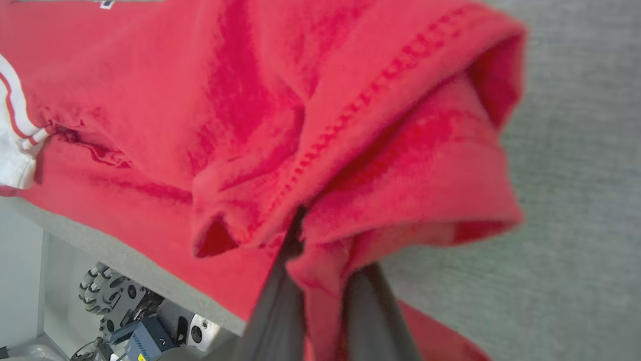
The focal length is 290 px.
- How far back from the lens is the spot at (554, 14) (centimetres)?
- Approx. 9.4 centimetres
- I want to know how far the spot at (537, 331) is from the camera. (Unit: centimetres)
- Approx. 10.5 centimetres
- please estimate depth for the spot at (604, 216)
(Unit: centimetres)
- Approx. 9.3 centimetres
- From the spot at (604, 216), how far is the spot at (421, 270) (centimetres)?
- Approx. 6.5 centimetres
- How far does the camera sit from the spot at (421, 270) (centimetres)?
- Approx. 12.2 centimetres
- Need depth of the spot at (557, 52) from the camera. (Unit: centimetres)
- Approx. 9.4 centimetres
